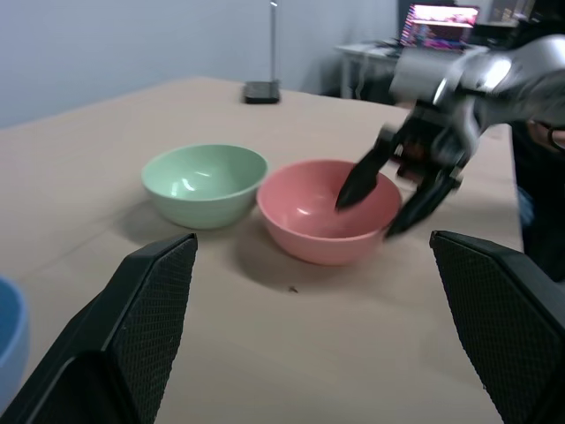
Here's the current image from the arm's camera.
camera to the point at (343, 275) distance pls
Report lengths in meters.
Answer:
About 0.300 meters from the camera.
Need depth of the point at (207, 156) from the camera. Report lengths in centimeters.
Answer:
The point at (207, 156) sits about 42.4 centimeters away.
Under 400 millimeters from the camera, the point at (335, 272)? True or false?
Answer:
true
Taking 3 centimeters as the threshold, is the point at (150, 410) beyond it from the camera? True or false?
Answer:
true
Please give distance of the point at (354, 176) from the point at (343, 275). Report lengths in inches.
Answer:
About 3.6 inches.
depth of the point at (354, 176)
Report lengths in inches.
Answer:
Roughly 12.6 inches from the viewpoint.
